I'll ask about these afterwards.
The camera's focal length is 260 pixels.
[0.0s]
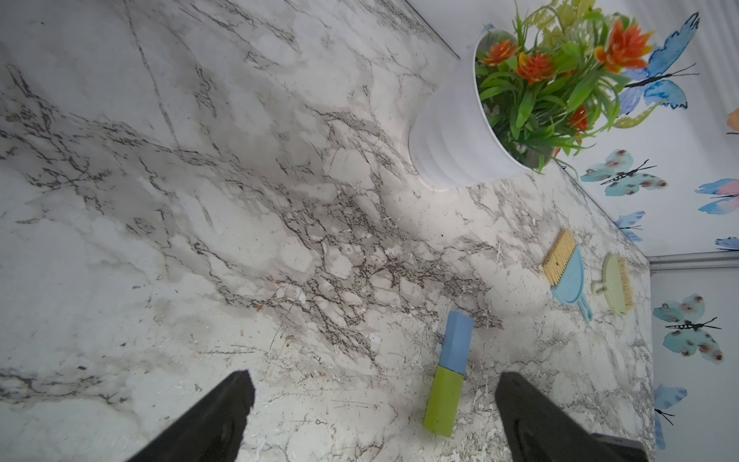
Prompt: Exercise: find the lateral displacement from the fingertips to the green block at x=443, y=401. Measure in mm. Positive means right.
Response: 75

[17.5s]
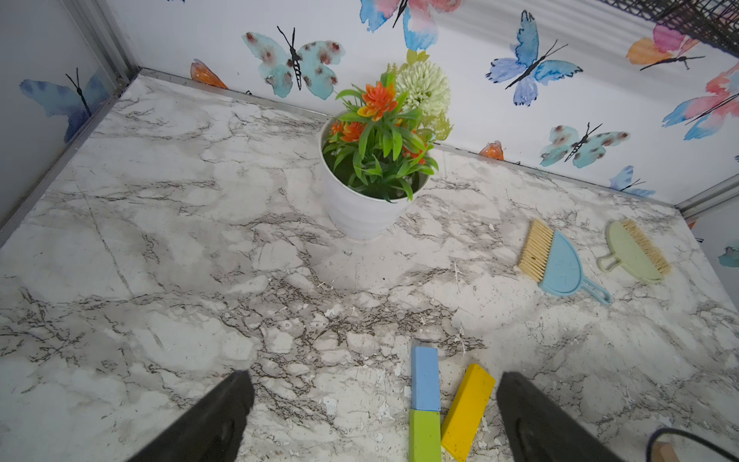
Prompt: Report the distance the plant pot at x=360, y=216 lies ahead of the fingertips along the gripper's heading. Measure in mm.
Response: 202

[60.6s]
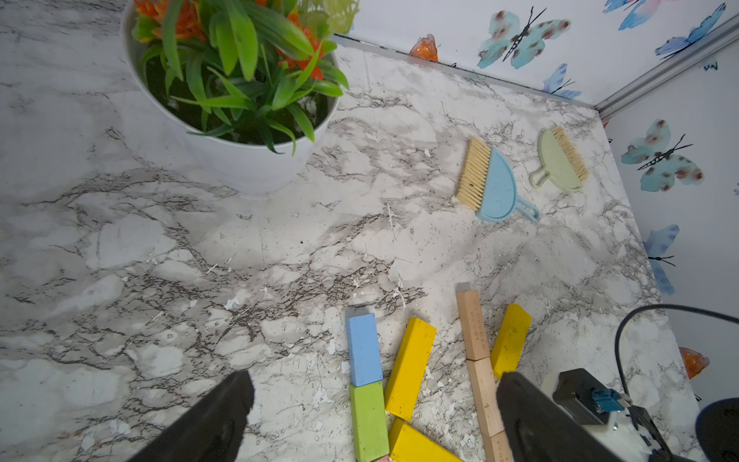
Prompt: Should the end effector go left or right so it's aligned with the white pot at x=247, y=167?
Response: left

